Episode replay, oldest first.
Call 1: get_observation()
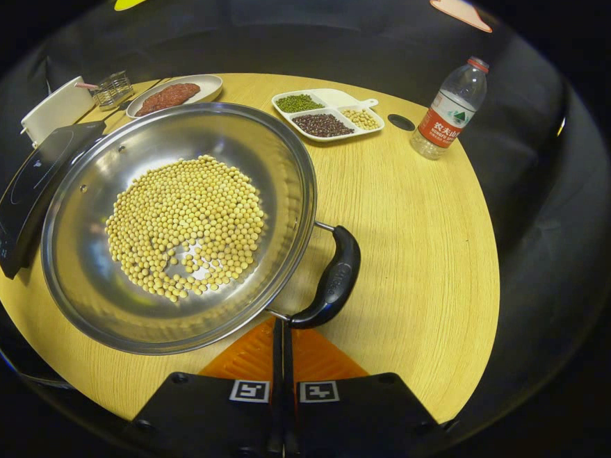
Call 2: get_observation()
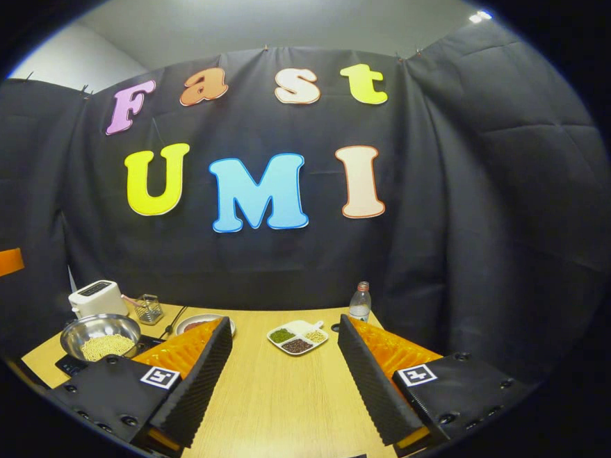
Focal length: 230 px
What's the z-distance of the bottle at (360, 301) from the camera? Approximately 22 inches.
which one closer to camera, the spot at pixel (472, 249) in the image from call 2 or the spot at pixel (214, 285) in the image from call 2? The spot at pixel (472, 249) in the image from call 2 is nearer the lens.
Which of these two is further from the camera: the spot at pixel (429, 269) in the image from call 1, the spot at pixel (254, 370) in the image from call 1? The spot at pixel (429, 269) in the image from call 1 is the more distant one.
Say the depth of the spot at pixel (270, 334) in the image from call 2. Around 24 inches.
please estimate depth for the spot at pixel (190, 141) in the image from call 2 Approximately 29 inches.
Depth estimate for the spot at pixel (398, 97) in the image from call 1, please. 17 inches or so.
